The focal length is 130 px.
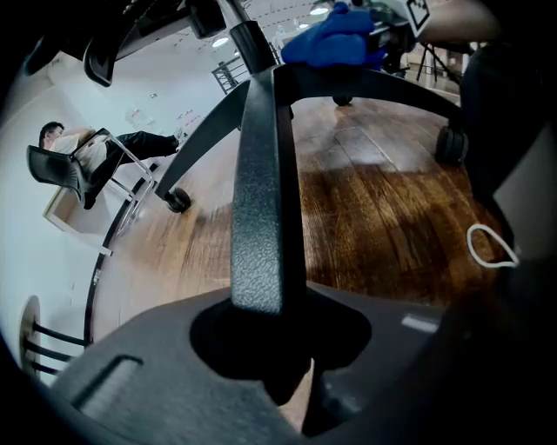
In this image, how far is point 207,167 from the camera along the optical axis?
0.420 m

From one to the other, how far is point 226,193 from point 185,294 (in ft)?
0.719

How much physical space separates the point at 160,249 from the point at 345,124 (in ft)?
1.935

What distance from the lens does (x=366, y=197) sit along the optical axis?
0.161 meters

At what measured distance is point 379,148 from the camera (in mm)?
196

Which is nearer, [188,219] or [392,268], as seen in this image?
[392,268]

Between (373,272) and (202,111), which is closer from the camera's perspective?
(373,272)

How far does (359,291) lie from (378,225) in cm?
8.1

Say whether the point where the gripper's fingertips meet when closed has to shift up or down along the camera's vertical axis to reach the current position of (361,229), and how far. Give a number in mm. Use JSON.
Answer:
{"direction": "up", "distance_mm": 42}

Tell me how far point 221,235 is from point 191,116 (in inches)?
154.15

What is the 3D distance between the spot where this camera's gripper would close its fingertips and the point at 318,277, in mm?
45

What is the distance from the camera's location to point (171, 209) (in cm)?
30.4

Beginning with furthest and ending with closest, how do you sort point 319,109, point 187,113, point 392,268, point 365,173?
point 187,113 > point 319,109 > point 365,173 > point 392,268

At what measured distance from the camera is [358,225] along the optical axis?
148 mm

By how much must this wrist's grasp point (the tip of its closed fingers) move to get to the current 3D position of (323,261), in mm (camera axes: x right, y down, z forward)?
(42, -5, 33)

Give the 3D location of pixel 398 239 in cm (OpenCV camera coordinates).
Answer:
(13.7, 2.3, 12.1)

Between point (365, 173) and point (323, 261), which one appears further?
point (365, 173)

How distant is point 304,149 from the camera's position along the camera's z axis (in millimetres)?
267

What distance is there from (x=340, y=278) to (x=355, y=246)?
0.041m

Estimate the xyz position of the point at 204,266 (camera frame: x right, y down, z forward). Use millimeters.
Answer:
(-127, 81, 200)

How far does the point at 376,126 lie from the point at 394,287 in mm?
340

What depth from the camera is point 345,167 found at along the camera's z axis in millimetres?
201

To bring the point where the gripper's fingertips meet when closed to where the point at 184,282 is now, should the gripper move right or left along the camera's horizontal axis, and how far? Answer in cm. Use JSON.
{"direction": "left", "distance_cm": 18.2}

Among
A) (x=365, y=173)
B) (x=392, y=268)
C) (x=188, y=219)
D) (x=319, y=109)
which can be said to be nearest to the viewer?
(x=392, y=268)

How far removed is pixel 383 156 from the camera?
0.607 feet

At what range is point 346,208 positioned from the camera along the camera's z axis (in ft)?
0.543

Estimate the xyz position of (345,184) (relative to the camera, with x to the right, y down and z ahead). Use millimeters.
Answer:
(101, -53, 184)
